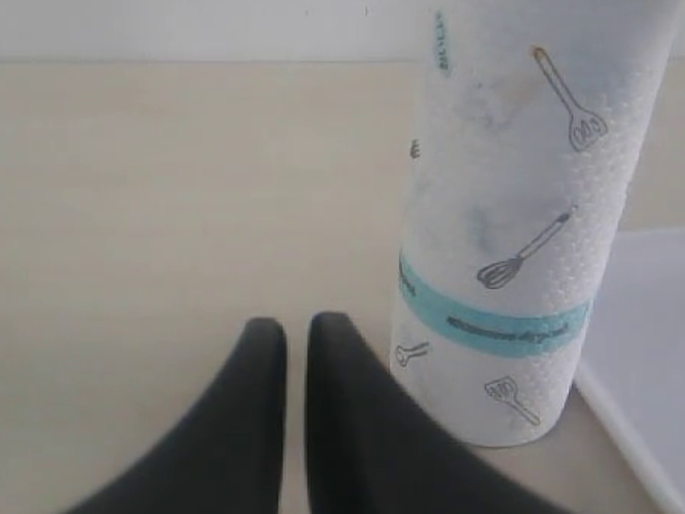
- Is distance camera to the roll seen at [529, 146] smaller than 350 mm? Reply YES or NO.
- YES
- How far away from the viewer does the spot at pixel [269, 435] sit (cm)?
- Approximately 8.3 cm
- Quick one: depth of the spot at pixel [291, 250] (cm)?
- Approximately 44.1 cm
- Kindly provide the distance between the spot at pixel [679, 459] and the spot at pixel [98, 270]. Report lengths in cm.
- Approximately 29.8 cm
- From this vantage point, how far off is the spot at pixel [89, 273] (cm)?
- Approximately 41.2 cm
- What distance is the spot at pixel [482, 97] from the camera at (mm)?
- Approximately 244 mm
